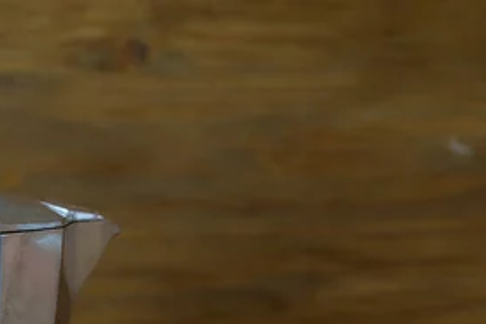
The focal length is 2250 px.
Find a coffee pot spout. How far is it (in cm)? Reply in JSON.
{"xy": [83, 244], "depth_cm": 80.5}
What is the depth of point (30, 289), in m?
0.785
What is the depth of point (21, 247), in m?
0.776
